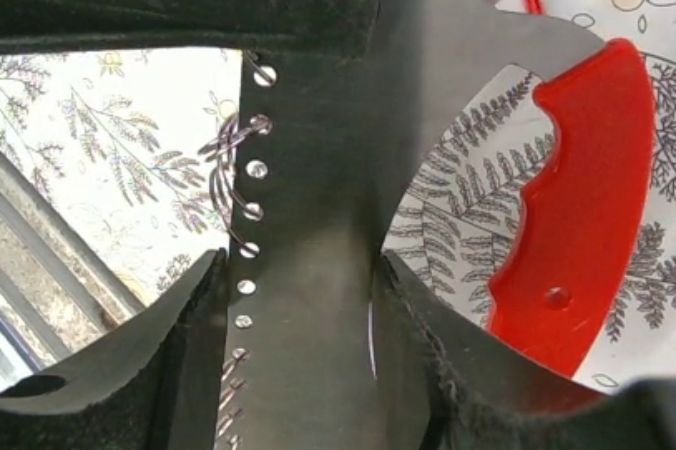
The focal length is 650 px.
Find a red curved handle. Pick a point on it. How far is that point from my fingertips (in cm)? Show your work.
Where the fingertips would meet: at (301, 264), depth ≈ 14.9 cm
Red curved handle: at (555, 288), depth ≈ 14.6 cm
Ahead = object depth − fingertip depth = 14.6 − 14.9 = -0.3 cm
Right of the fingertips ≈ 5.7 cm
Down from the fingertips ≈ 0.5 cm
Total distance = √(ahead² + right² + down²) = √((-0.3)² + 5.7² + 0.5²) = 5.7 cm
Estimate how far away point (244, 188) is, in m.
0.13
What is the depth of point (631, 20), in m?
0.19
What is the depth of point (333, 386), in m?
0.15
